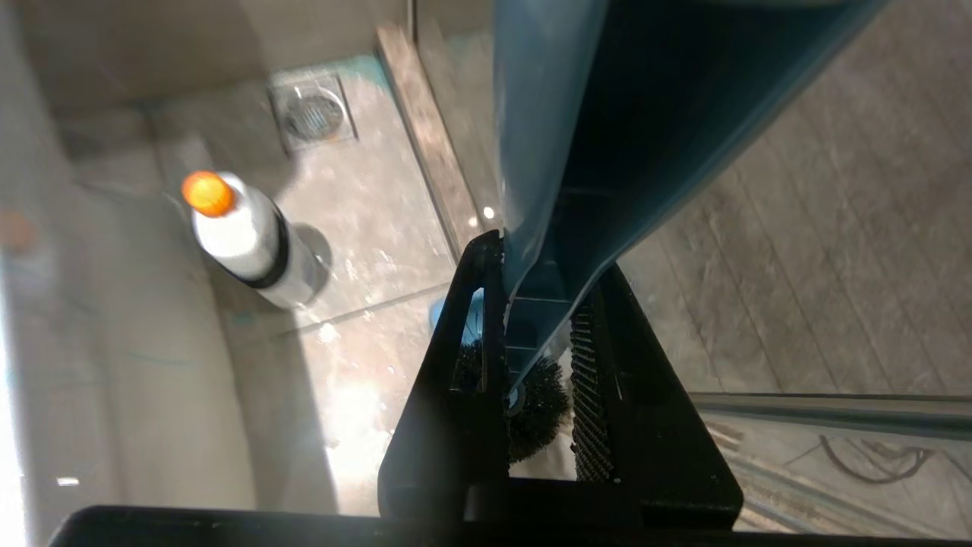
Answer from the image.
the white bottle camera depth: 385 mm.
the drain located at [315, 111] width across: 75 mm.
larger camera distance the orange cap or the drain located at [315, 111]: The drain.
